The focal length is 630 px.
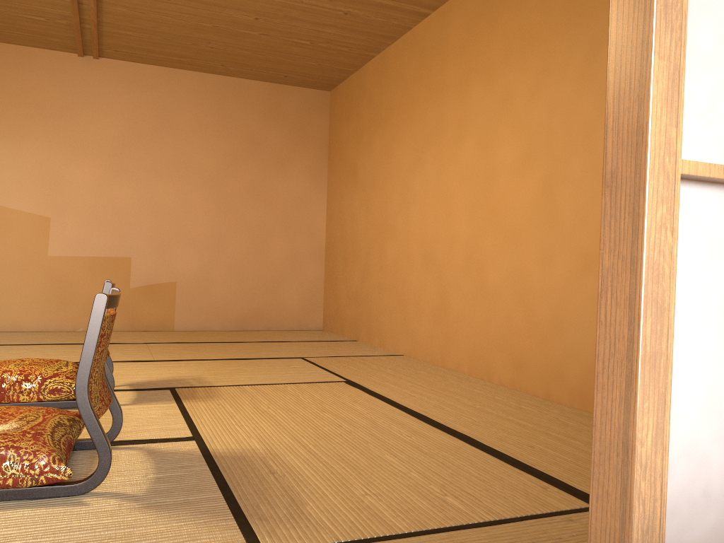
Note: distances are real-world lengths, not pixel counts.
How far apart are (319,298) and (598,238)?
13.1 ft

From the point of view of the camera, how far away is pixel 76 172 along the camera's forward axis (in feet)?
18.6

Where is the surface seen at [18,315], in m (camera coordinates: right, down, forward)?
(-3.03, 0.28, 5.52)

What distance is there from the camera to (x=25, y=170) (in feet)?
18.1

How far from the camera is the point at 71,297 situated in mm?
5679

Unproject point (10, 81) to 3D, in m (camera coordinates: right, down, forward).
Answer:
(-3.05, -1.76, 5.45)

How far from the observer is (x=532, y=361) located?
336 cm

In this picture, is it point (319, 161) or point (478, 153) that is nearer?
point (478, 153)

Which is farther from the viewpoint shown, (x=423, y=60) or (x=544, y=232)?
(x=423, y=60)

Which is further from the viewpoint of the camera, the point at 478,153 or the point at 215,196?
the point at 215,196

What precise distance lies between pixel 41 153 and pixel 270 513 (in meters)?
5.04

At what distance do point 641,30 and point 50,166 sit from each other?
19.7ft

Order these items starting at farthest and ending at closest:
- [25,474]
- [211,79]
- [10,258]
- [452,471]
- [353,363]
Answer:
[211,79], [10,258], [353,363], [452,471], [25,474]

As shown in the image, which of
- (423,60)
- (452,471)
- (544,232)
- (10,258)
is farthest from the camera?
(10,258)

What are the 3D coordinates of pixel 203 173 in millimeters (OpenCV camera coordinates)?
(-1535, -1073, 6089)

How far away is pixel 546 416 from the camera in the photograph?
9.30ft

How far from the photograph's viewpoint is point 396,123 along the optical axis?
5021 mm

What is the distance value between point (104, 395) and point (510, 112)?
2.71 meters

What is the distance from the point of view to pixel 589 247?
2.98 metres

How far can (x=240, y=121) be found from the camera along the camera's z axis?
20.4ft

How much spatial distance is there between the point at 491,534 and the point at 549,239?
6.68 ft

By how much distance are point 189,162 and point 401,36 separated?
2387mm

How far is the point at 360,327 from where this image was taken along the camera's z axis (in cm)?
561
